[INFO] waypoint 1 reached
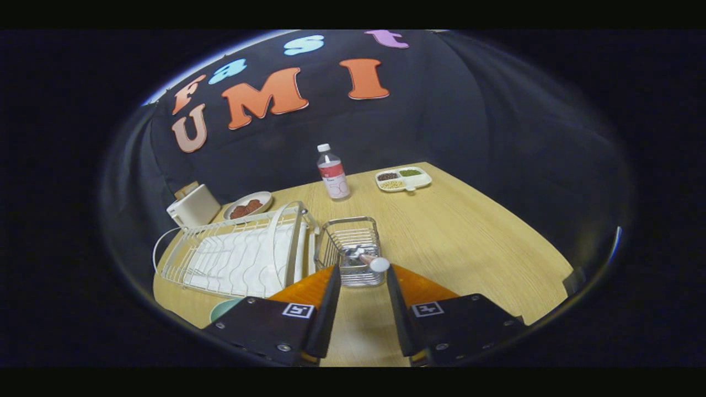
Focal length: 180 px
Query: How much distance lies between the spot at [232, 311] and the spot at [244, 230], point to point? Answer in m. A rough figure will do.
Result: 0.47
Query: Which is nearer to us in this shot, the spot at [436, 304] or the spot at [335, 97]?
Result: spot at [436, 304]
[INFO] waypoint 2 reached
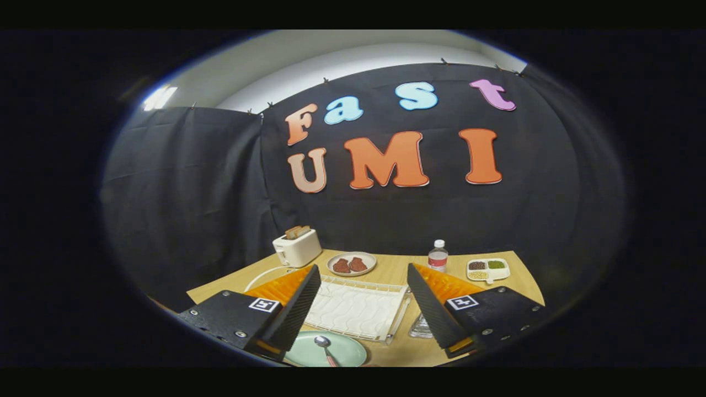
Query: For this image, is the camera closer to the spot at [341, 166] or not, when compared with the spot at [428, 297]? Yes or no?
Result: no
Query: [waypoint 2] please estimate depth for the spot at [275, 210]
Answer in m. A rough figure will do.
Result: 1.02
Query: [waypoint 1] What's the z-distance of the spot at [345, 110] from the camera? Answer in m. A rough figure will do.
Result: 0.59
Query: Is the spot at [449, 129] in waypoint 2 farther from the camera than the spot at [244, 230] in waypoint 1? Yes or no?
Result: yes
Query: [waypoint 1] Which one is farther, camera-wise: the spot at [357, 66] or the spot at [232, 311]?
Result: spot at [357, 66]
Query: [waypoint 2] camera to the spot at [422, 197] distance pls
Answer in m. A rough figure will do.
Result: 0.67
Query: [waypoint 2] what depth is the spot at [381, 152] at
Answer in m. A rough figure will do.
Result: 0.70
